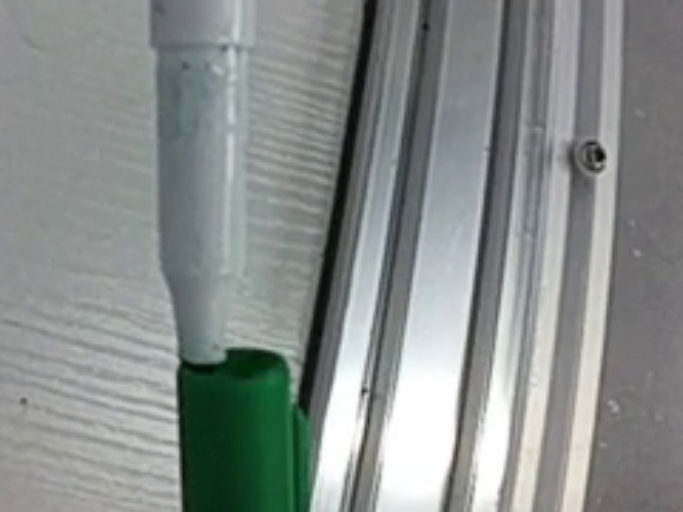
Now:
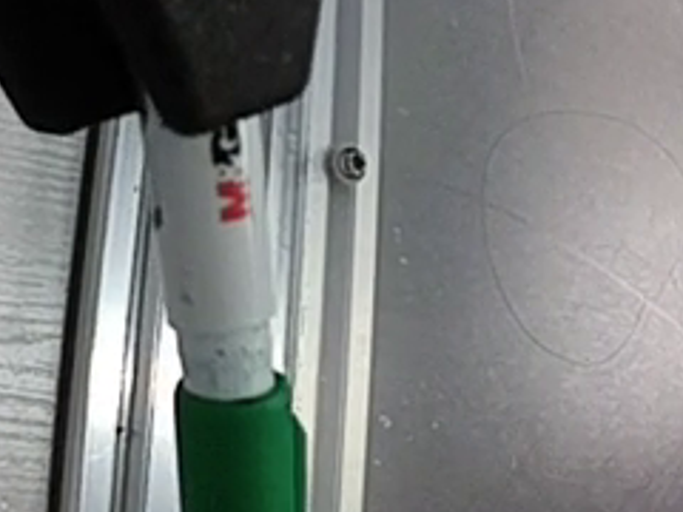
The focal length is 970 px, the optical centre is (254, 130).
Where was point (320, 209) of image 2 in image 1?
[562, 196]
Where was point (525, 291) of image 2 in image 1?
out of view
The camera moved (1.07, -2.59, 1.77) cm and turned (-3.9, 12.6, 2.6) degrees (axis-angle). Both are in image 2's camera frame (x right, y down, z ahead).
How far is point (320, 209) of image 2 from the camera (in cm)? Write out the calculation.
Match in image 1: (562, 196)
Lens distortion: too large to triangulate
Depth by eye ~ 28.8 cm
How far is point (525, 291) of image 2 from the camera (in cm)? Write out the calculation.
Match in image 1: out of view, so can't triangulate
Depth by eye ~ 32.4 cm
